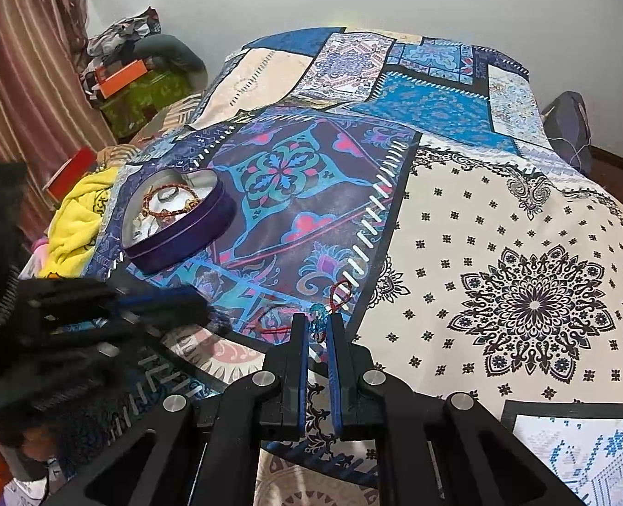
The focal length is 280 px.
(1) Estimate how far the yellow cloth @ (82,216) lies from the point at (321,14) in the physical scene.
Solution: Roughly 1331 millimeters.
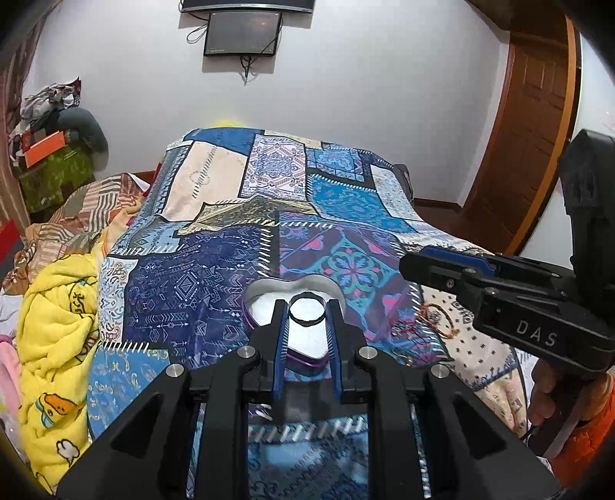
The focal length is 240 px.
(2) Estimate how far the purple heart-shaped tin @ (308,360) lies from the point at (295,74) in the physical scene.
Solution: Roughly 1440 millimeters.
